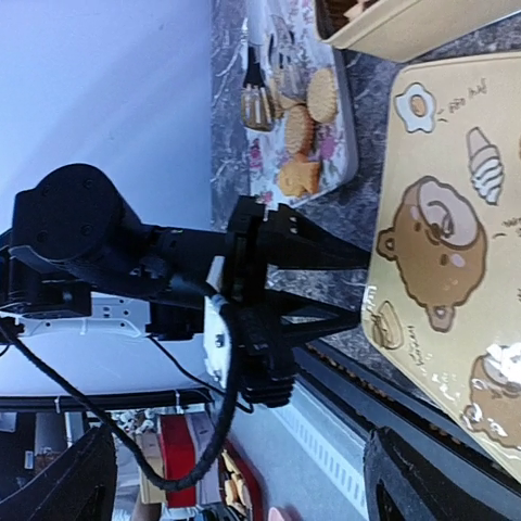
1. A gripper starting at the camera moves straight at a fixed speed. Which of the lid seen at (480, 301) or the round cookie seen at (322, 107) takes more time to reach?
the round cookie
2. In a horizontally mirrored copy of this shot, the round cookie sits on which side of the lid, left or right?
right
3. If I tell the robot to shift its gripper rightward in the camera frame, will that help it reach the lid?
yes
